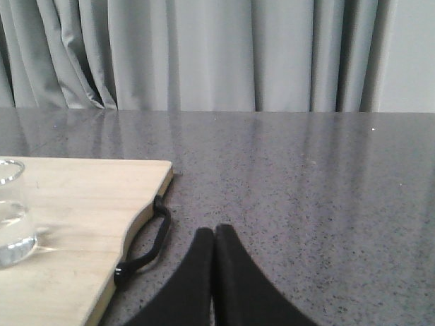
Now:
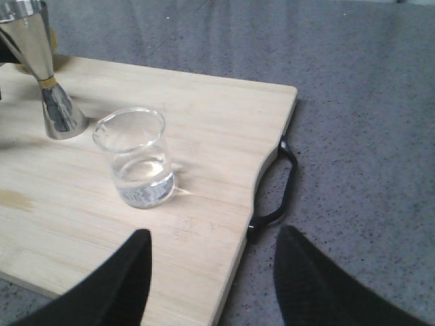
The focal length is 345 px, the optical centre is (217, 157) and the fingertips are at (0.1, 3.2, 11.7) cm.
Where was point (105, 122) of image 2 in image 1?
out of view
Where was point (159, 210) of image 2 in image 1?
[15, 268]
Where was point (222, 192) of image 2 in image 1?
[90, 244]
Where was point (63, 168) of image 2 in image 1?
out of view
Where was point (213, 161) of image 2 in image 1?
[84, 220]
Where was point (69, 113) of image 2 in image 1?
out of view
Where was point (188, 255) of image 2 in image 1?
[43, 303]
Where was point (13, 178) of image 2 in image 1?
out of view
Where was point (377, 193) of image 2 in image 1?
[242, 232]
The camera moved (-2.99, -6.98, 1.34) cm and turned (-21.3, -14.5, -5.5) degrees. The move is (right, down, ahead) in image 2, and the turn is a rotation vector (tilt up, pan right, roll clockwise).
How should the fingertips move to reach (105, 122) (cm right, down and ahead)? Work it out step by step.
Same point in image 1: out of view, so can't triangulate
Estimated depth ≈ 24.8 cm
Right of the camera = (x - centre x) * depth / focal length = (105 - 217) * 24.8 / 345 = -8.1 cm
Down from the camera = (y - centre y) * depth / focal length = (122 - 157) * 24.8 / 345 = -2.5 cm
From the fingertips = (right, down, depth) - fingertips = (-8.1, -2.5, 24.8) - (0.1, 3.2, 11.7) = (-8.2, -5.7, 13.1) cm
If I closed now, would that point be between the fingertips? no
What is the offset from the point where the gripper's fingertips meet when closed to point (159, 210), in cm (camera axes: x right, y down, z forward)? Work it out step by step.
Same point in image 1: (15, 268)
Lens distortion: small
With the camera's turn undone = (15, 268) rotated by (21.3, 14.5, 5.5) degrees = (122, 118)
Disparity in y = 118 - 210 = -92 px
Pixels from centre = 118 - 157 = -39 px
Depth = (focal length * move down - pixels from centre * move ahead) / disparity = (345 * (-6.98) - (-39) * 1.34) / (-92) = (-2408.1 - (-52.26)) / (-92) = -2355.84 / (-92) = 25.6 cm
Right of the camera = (x - centre x) * depth / focal length = (159 - 217) * 25.6 / 345 = -4.3 cm
Down from the camera = (y - centre y) * depth / focal length = (210 - 157) * 25.6 / 345 = 3.9 cm
From the fingertips = (right, down, depth) - fingertips = (-4.3, 3.9, 25.6) - (0.1, 3.2, 11.7) = (-4.4, 0.7, 13.9) cm
If I closed now, would that point be between the fingertips? no
